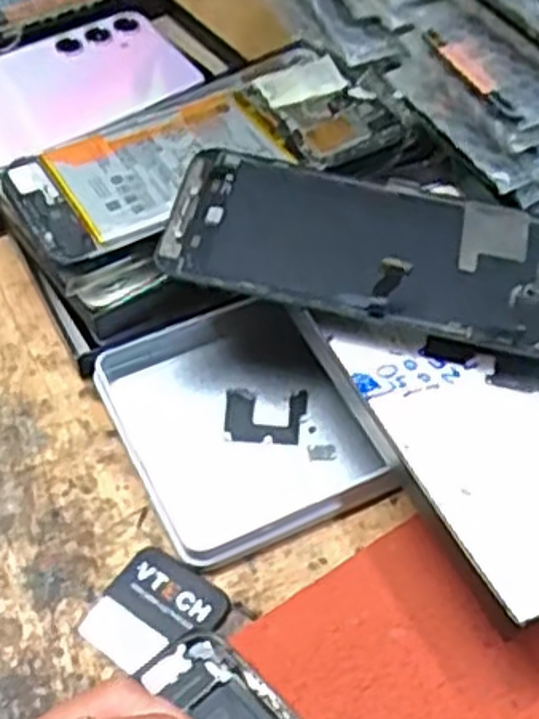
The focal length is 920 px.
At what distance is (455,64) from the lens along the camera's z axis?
38.0cm

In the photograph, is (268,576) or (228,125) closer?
(268,576)

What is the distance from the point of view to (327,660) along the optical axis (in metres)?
0.309

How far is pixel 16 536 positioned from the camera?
34.1 cm

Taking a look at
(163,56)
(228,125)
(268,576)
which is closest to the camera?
(268,576)

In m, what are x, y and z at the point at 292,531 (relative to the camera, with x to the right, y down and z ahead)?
(0.009, 0.064, 0.339)

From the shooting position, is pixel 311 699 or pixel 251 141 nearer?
pixel 311 699

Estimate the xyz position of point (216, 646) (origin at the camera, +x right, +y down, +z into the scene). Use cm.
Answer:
(-1.8, 9.7, 30.7)

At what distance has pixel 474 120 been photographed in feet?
1.253

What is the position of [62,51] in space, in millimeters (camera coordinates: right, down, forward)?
(-103, -153, 470)

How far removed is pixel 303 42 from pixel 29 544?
0.869ft

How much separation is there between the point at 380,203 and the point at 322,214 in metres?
0.024

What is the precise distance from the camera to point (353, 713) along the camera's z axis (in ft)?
0.979

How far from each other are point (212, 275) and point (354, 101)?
0.121 m

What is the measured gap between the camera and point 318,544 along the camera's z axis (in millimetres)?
340

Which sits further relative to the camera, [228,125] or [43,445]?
[228,125]

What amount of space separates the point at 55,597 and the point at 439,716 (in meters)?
0.140

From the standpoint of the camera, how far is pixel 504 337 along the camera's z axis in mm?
335

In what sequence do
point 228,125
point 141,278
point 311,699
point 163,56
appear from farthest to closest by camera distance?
1. point 163,56
2. point 228,125
3. point 141,278
4. point 311,699

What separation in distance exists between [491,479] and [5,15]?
0.346 meters

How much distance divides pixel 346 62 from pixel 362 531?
0.692 feet

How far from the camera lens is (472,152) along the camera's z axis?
0.383 meters

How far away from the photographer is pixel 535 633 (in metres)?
0.314
